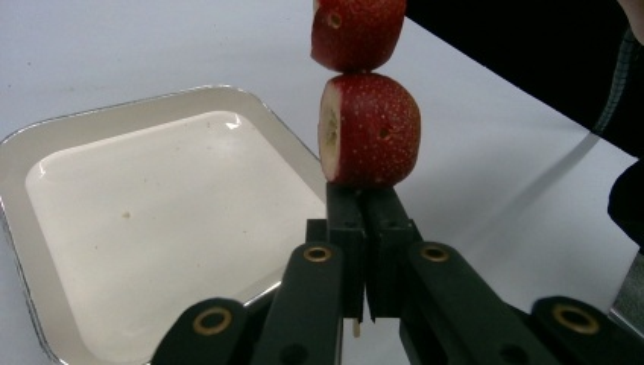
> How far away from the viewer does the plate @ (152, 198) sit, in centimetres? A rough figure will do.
Looks like 18 centimetres.
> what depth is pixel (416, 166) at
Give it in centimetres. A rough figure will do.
Roughly 26 centimetres.
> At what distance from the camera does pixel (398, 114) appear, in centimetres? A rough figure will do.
Around 9 centimetres.
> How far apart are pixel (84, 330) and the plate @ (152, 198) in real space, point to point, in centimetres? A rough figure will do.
approx 7 centimetres
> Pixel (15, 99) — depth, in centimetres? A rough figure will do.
It's about 21 centimetres away.
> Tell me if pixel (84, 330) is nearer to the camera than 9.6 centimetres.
No.
